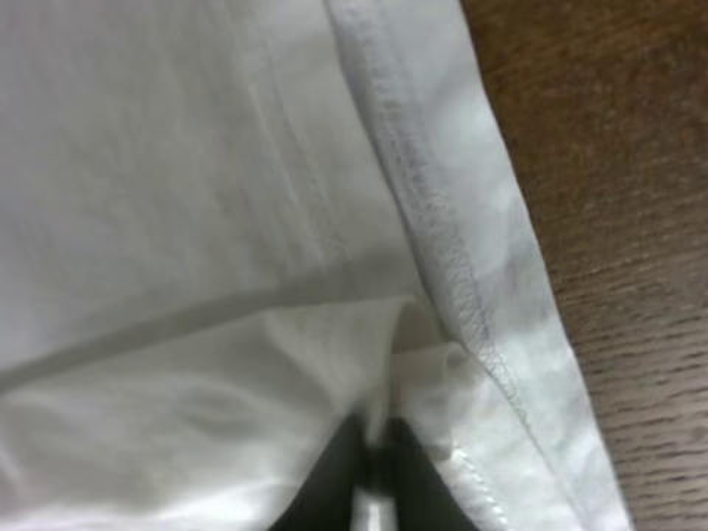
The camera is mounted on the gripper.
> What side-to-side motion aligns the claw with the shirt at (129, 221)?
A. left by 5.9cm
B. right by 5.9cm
A.
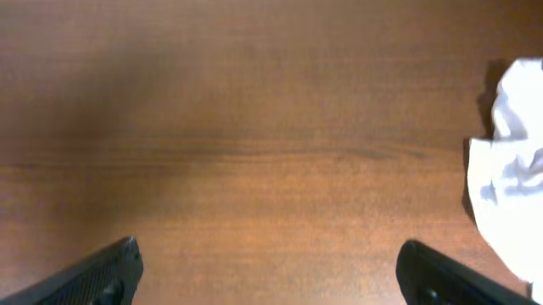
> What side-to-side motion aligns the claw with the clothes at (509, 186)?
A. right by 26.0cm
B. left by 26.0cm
A.
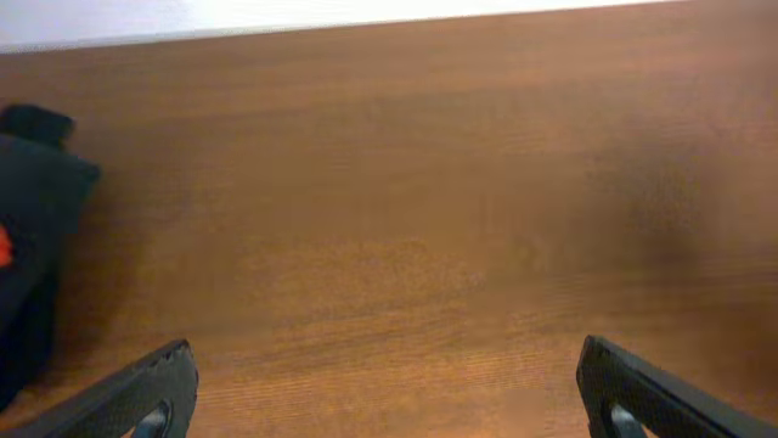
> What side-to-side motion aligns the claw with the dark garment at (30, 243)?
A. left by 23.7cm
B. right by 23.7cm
A.
